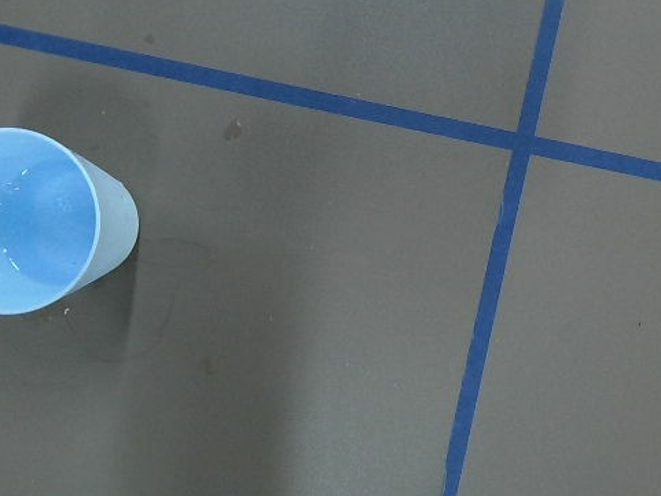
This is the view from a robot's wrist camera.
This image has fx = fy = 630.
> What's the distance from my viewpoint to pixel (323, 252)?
0.343 metres.
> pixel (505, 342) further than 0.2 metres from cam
Yes.
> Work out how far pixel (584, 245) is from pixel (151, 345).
0.241 metres.
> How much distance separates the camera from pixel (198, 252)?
0.345 metres.
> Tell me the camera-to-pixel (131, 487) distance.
0.348 metres.
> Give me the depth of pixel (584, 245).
0.340 metres.
